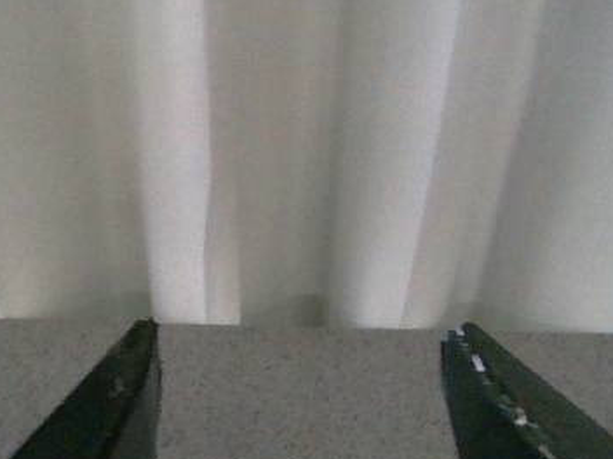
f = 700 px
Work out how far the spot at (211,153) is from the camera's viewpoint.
Approximately 42.5 cm.
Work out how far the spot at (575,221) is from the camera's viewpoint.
Approximately 50.6 cm.
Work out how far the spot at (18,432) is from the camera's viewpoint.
Approximately 43.1 cm.
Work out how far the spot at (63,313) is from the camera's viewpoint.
Approximately 54.3 cm.
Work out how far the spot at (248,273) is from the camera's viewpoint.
Approximately 52.4 cm.
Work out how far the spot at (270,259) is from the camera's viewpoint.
Approximately 53.9 cm.
